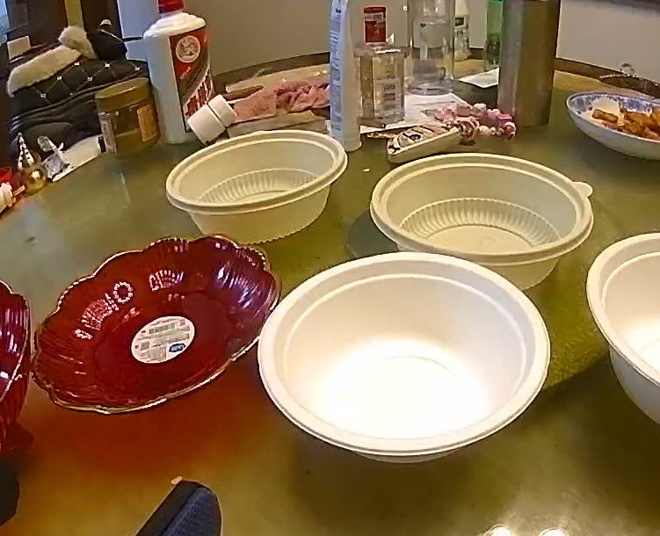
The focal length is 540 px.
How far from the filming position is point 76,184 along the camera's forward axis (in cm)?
59.9

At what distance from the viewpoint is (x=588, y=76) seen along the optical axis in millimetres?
811

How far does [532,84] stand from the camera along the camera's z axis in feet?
1.848

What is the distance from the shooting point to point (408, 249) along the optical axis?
0.311 meters

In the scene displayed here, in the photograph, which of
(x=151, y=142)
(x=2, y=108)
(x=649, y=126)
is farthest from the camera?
(x=2, y=108)

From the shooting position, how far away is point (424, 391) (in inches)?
10.66

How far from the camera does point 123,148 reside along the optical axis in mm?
616

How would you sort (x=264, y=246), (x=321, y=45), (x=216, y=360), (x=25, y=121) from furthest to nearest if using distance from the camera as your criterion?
(x=321, y=45), (x=25, y=121), (x=264, y=246), (x=216, y=360)

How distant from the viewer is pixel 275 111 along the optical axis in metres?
0.637

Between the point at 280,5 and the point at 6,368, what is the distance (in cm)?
170.8

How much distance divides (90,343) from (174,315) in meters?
0.061

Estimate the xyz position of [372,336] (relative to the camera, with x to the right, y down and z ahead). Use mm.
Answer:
(23, 37, 294)

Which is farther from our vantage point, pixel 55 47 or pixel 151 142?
pixel 55 47

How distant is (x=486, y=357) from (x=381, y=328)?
6.1cm

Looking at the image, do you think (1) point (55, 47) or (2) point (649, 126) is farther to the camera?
(1) point (55, 47)

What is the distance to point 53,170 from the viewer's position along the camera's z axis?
68.8 cm

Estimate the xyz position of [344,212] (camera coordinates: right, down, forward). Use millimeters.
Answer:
(11, -47, 453)

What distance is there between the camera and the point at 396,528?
0.240 metres

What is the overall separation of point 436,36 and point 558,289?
44.8cm

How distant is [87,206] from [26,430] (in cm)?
29.0

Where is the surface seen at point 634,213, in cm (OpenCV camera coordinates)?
(26.6, -5.4, 42.3)

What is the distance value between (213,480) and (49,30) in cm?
174.7

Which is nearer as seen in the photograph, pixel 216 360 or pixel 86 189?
pixel 216 360
